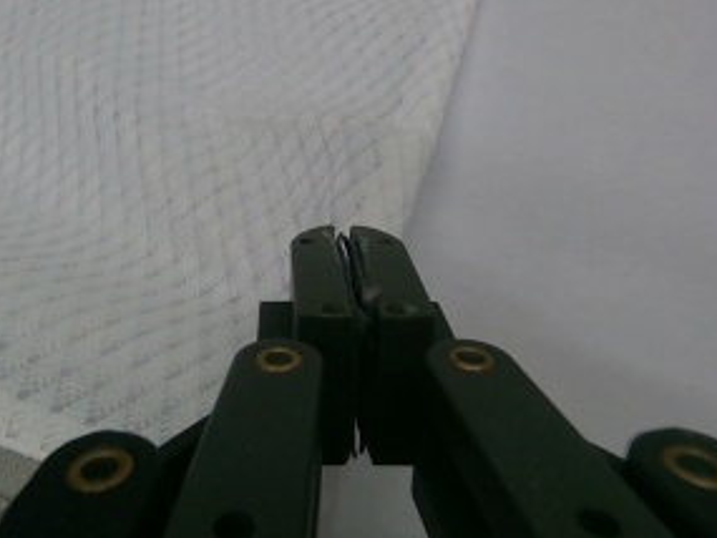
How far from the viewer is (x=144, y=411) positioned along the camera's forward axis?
0.095 m

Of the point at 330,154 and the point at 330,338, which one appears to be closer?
the point at 330,338

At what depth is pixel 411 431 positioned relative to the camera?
0.263 ft

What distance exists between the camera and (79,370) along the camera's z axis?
9.9 cm

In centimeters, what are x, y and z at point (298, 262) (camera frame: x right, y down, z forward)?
(-1.0, -0.1, 9.1)

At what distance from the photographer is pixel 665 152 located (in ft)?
0.490

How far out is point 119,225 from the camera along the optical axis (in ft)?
0.428

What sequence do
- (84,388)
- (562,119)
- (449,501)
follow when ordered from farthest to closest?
1. (562,119)
2. (84,388)
3. (449,501)

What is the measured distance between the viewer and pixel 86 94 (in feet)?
0.513

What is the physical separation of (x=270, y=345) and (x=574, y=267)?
86 millimetres

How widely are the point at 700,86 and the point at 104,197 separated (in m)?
0.167

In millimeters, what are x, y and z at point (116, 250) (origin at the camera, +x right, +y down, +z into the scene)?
(-57, -4, 125)

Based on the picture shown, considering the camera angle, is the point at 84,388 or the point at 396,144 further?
the point at 396,144

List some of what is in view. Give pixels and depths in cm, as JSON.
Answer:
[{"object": "plain cover", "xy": [657, 144], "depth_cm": 15.0}]

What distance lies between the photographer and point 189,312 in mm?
111

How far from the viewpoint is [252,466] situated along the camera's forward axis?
2.14 inches

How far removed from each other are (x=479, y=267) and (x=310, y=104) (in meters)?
0.067
